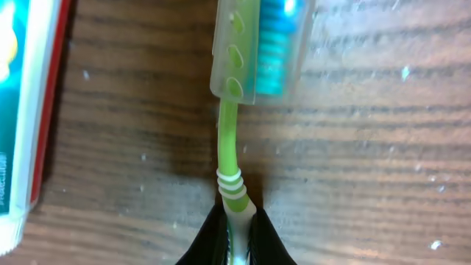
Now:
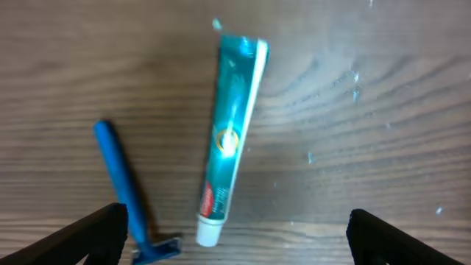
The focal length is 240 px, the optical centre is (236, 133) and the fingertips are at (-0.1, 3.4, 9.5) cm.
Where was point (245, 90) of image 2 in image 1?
out of view
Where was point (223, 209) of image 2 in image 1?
[3, 194]
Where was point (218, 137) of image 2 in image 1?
out of view
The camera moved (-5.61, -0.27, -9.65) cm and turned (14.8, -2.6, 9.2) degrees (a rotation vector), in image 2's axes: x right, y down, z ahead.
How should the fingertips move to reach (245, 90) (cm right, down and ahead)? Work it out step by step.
In image 1: out of view, so can't triangulate
Estimated depth ≈ 16.1 cm
Right of the camera = (x - centre x) · depth / focal length = (245 - 236) · 16.1 / 240 = 0.6 cm
Down from the camera = (y - centre y) · depth / focal length = (90 - 133) · 16.1 / 240 = -2.9 cm
From the fingertips = (right, down, depth) - fingertips = (0.6, -2.9, 16.1) - (-0.1, 3.4, 9.5) = (0.7, -6.3, 6.6) cm
Is that point where the fingertips would close? no
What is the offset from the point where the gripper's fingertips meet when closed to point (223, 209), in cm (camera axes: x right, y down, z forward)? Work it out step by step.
In image 1: (3, 194)
Lens distortion: small
Without the rotation = (3, 194) rotated by (-14.8, 2.6, -9.2) degrees = (14, 302)
Disparity in x = 14 - 223 = -209 px
Pixels from centre = 14 - 236 = -222 px
Depth = (focal length · move right - pixels from centre · move ahead) / disparity = (240 · (-5.61) - (-222) · (-9.65)) / (-209) = (-1346.4 - 2142.3) / (-209) = -3488.7 / (-209) = 16.7 cm
Right of the camera = (x - centre x) · depth / focal length = (223 - 236) · 16.7 / 240 = -0.9 cm
Down from the camera = (y - centre y) · depth / focal length = (209 - 133) · 16.7 / 240 = 5.3 cm
From the fingertips = (right, down, depth) - fingertips = (-0.9, 5.3, 16.7) - (-0.1, 3.4, 9.5) = (-0.8, 1.9, 7.2) cm
Is that point where the fingertips would close? no
